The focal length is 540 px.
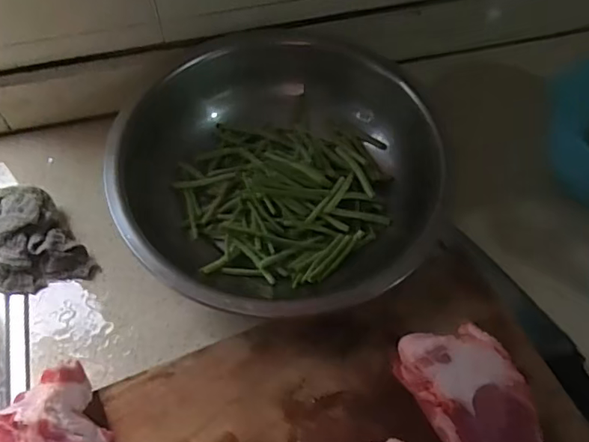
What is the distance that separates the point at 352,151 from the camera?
21.86 inches

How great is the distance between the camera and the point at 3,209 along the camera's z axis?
19.72 inches

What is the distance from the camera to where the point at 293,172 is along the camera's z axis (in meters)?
0.52

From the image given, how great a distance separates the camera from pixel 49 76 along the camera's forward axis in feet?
1.83

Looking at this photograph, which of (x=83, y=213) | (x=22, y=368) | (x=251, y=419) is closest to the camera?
(x=251, y=419)

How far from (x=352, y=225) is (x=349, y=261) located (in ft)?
0.14

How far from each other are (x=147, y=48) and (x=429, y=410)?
445 millimetres

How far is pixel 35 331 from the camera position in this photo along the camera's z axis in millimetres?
479

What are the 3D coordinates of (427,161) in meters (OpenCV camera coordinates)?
(0.125, -0.056, 0.509)

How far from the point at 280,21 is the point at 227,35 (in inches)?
2.33

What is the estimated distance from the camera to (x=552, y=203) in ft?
1.76

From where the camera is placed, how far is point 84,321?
48.8 cm

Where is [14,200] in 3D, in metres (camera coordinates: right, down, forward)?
(-0.262, -0.019, 0.503)

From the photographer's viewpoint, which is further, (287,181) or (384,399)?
(287,181)

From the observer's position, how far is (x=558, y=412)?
1.361 ft

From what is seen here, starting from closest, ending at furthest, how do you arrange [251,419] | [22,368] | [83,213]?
[251,419] < [22,368] < [83,213]

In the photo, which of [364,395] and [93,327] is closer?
[364,395]

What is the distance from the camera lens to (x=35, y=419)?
13.49 inches

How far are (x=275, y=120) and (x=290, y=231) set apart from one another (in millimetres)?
153

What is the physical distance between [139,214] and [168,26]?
216mm

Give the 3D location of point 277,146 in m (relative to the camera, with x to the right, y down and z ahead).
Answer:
(-0.018, -0.078, 0.567)

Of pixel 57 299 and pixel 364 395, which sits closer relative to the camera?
pixel 364 395

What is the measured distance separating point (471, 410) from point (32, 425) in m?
0.29
